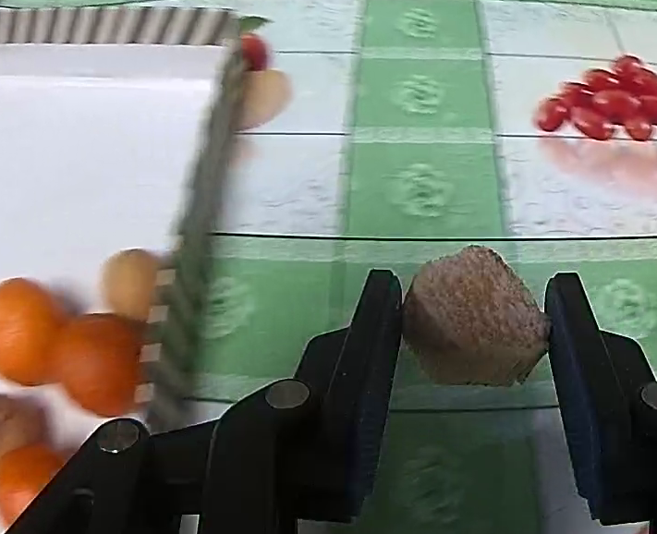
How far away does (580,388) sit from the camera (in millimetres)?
84

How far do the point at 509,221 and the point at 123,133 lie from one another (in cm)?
16.0

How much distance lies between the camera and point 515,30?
242 millimetres

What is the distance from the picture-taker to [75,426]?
169mm

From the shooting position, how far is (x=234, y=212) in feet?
0.685

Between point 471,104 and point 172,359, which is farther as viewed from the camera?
point 471,104

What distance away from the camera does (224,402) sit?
17.5cm

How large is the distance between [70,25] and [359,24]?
0.454 feet

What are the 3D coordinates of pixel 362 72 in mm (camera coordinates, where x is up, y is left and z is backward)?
(84, -13, -237)

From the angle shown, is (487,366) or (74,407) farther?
(74,407)

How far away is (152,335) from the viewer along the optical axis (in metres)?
0.149

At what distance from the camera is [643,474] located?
0.225 feet

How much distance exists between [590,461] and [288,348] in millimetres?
118

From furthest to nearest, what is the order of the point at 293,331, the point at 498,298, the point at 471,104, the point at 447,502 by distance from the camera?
1. the point at 471,104
2. the point at 293,331
3. the point at 447,502
4. the point at 498,298

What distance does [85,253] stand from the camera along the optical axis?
20.0 cm

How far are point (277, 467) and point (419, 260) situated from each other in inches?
4.90

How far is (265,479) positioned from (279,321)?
0.375 feet

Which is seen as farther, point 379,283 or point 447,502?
point 447,502

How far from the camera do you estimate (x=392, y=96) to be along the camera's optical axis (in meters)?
0.228

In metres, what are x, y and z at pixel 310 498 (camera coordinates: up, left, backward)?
(-0.034, 0.004, -0.080)

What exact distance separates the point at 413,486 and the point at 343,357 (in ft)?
0.255

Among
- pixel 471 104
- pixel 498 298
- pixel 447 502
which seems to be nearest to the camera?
pixel 498 298

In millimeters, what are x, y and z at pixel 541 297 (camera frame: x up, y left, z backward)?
(-12, -69, -180)
